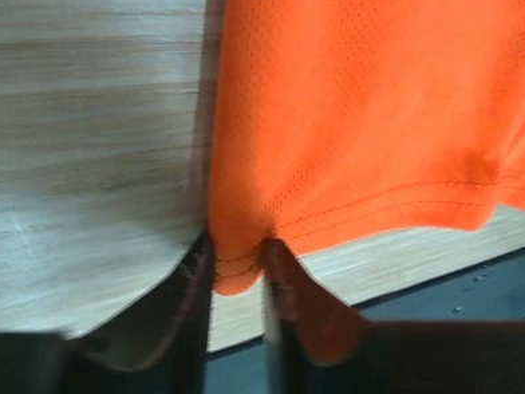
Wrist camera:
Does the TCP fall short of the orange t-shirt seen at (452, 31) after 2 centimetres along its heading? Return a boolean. true
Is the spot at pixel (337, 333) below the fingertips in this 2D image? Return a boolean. True.
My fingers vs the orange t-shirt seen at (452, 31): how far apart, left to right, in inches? Probably 2.2 inches right.
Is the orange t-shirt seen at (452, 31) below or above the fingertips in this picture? In the picture, the orange t-shirt seen at (452, 31) is above the fingertips.
